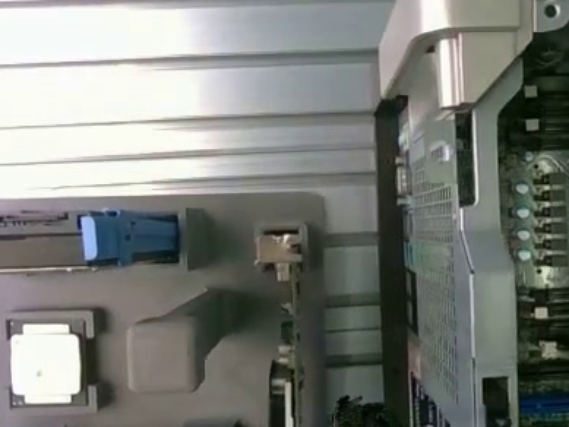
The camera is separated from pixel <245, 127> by 0.382 m.
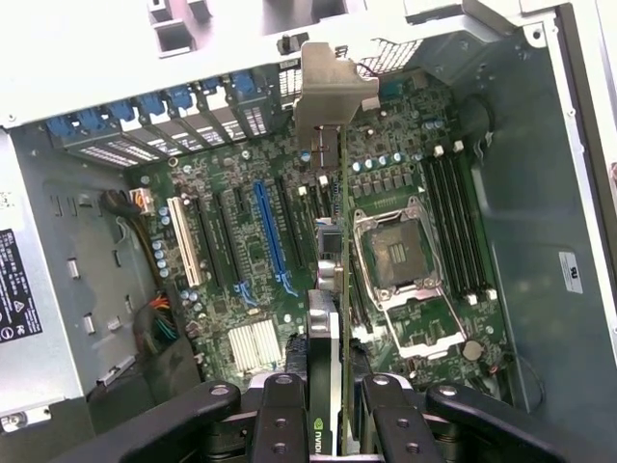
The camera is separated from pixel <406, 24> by 0.235 m.
